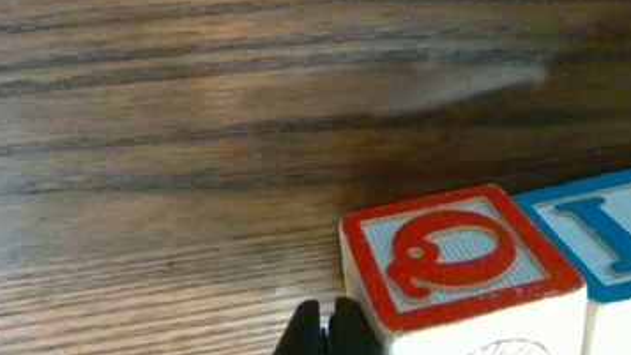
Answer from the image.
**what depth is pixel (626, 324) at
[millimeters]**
It's roughly 86 mm from the lens.

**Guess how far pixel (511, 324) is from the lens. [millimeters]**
It's 80 mm away.

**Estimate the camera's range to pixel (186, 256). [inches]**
The camera is 3.9 in from pixel (186, 256).

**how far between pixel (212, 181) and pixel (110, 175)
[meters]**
Around 0.016 m, point to point.

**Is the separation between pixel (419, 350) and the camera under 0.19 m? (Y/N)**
Y

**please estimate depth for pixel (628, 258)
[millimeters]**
Pixel (628, 258) sits about 89 mm away.

